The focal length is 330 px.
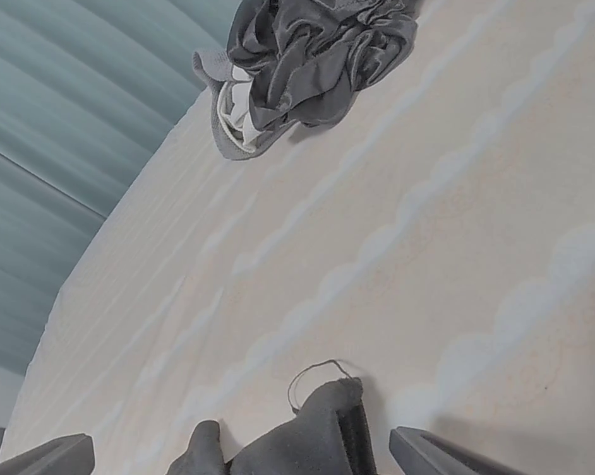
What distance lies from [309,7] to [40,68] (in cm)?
144.6

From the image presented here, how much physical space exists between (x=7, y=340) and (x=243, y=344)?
2476 millimetres

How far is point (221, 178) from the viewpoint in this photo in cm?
39.9

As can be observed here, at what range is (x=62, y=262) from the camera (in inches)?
59.47

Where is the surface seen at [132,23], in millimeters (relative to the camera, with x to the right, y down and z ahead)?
(-636, -914, 1125)

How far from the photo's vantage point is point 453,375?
111 mm

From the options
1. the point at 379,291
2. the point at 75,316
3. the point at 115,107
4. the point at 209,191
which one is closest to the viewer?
the point at 379,291

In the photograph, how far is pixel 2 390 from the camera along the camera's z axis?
1.591 meters

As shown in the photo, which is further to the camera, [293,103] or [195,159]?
[195,159]

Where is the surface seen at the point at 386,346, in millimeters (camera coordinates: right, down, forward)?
(39, 46, 136)

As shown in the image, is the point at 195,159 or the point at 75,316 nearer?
the point at 195,159

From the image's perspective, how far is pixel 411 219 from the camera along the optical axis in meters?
0.167

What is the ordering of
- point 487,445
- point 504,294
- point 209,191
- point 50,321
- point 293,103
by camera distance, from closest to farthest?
point 487,445 → point 504,294 → point 293,103 → point 209,191 → point 50,321

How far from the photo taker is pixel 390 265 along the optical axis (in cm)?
15.9

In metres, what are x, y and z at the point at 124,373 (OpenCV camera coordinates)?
(-0.179, 0.142, 0.292)

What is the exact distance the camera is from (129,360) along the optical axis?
0.979 ft

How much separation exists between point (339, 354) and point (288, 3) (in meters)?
0.294

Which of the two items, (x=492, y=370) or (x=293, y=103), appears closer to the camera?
(x=492, y=370)

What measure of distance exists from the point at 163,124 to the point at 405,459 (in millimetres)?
1547

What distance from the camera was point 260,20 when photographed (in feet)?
0.881

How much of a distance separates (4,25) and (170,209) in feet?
4.510

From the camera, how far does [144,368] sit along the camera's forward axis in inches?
10.46

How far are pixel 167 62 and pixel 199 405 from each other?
145.7 centimetres
